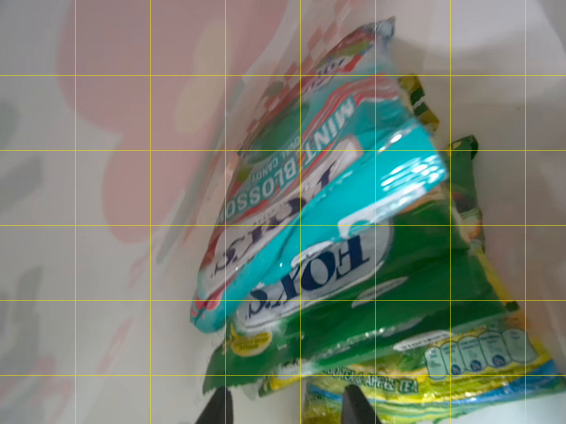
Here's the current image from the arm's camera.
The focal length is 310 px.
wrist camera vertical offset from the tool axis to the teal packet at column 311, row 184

50 millimetres up

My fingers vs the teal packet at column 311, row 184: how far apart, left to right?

10 millimetres right

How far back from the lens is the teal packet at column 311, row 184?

about 115 millimetres

